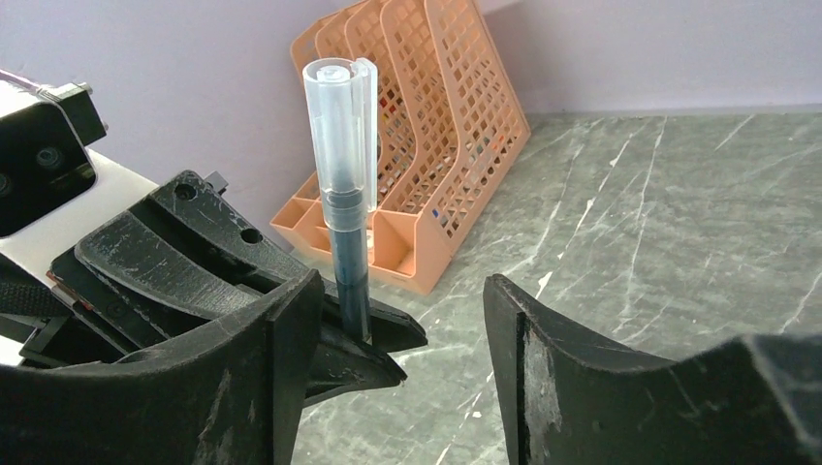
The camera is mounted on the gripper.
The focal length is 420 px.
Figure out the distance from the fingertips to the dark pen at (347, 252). The gap is 0.039m.
